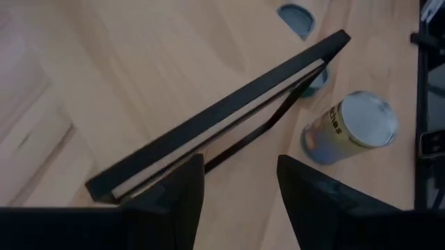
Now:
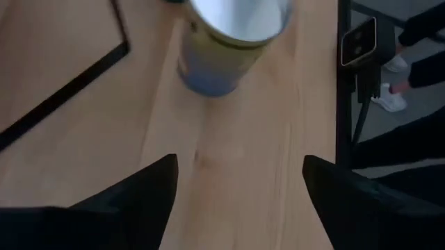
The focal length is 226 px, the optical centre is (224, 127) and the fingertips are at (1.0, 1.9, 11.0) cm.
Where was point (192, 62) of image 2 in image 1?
[324, 144]
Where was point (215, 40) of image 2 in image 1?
[351, 141]
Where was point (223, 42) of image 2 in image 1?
[356, 143]
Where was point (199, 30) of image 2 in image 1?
[341, 133]
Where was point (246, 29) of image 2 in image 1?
[366, 136]
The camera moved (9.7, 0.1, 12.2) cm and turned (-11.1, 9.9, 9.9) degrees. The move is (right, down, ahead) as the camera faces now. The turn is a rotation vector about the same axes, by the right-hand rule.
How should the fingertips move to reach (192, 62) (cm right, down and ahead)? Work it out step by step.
Match in image 1: (324, 144)
Lens distortion: small
Corrected for the turn = (324, 144) rotated by (11.1, -9.9, -9.9) degrees = (279, 87)
Parallax in x = 279 - 192 = 87 px
Pixels from centre = 279 - 224 = 55 px
Depth = (focal length × move right - pixels from centre × move ahead) / parallax = (226 × 9.7 - 55 × 12.2) / 87 = (2192.2 - 671) / 87 = 1521.2 / 87 = 17.5 cm
Right of the camera = (x - centre x) × depth / focal length = (192 - 224) × 17.5 / 226 = -2.5 cm
Down from the camera = (y - centre y) × depth / focal length = (62 - 127) × 17.5 / 226 = -5.0 cm
From the fingertips = (right, down, depth) - fingertips = (-2.5, -5.0, 17.5) - (1.0, 1.9, 11.0) = (-3.5, -6.9, 6.5) cm
Between the fingers? no
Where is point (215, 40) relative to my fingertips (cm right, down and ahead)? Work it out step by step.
Match in image 1: (351, 141)
Lens distortion: small
Corrected for the turn = (351, 141) rotated by (11.1, -9.9, -9.9) degrees = (302, 80)
Parallax in x = 302 - 215 = 87 px
Pixels from centre = 302 - 224 = 78 px
Depth = (focal length × move right - pixels from centre × move ahead) / parallax = (226 × 9.7 - 78 × 12.2) / 87 = (2192.2 - 951.6) / 87 = 1240.6 / 87 = 14.3 cm
Right of the camera = (x - centre x) × depth / focal length = (215 - 224) × 14.3 / 226 = -0.6 cm
Down from the camera = (y - centre y) × depth / focal length = (40 - 127) × 14.3 / 226 = -5.5 cm
From the fingertips = (right, down, depth) - fingertips = (-0.6, -5.5, 14.3) - (1.0, 1.9, 11.0) = (-1.6, -7.4, 3.3) cm
Between the fingers? no
